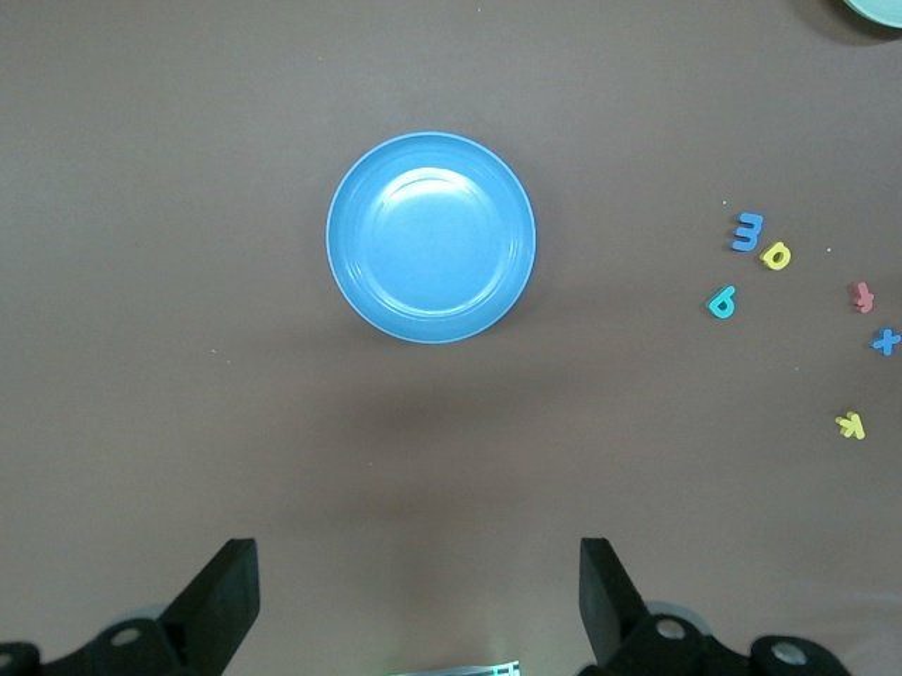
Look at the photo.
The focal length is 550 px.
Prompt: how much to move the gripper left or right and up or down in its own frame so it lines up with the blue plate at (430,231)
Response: Left 1.5 centimeters, up 13.9 centimeters.

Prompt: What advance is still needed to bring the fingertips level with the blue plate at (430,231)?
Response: About 38.1 centimeters.

